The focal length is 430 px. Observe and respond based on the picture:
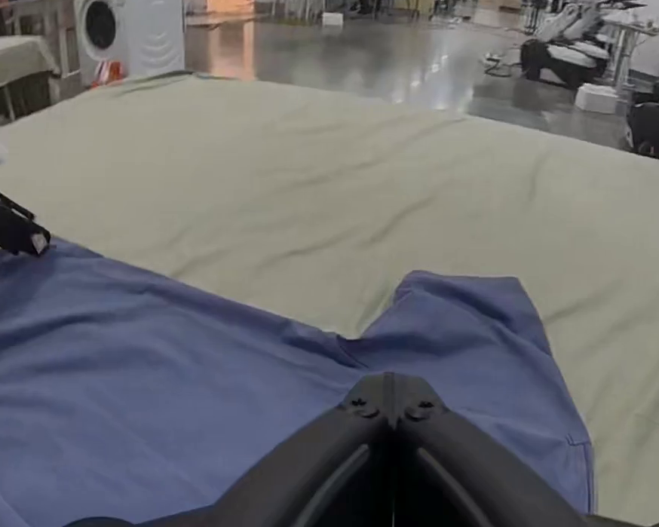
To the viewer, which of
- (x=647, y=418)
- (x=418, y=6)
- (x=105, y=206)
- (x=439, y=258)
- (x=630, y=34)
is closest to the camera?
(x=647, y=418)

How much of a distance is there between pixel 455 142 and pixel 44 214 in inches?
28.66

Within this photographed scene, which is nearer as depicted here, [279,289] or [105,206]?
[279,289]

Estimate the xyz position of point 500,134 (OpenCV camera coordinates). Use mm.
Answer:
(371, -279, 856)

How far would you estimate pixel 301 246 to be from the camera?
0.50 m

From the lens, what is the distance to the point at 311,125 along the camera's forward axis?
836 mm

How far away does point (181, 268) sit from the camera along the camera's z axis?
0.46m

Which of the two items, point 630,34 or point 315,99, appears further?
point 630,34

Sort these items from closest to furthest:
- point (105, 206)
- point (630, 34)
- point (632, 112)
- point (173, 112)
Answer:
point (105, 206)
point (173, 112)
point (632, 112)
point (630, 34)

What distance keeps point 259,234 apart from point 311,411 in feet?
0.82

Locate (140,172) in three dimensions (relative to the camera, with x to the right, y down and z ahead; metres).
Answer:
(-0.306, -0.136, 0.642)

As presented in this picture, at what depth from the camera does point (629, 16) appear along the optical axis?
8.791ft

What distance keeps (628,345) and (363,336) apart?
0.888 ft

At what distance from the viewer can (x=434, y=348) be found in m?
0.37

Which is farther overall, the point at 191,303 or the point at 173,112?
the point at 173,112

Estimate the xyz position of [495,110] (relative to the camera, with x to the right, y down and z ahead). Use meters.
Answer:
(1.111, -1.022, 2.608)

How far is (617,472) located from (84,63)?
345.1 cm

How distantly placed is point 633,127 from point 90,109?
2.63 m

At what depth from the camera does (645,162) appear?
783 mm

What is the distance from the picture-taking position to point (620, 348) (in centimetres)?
35.9

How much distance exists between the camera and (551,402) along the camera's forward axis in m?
0.32

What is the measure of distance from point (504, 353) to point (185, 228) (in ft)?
1.28

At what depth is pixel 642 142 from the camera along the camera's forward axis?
76.13 inches
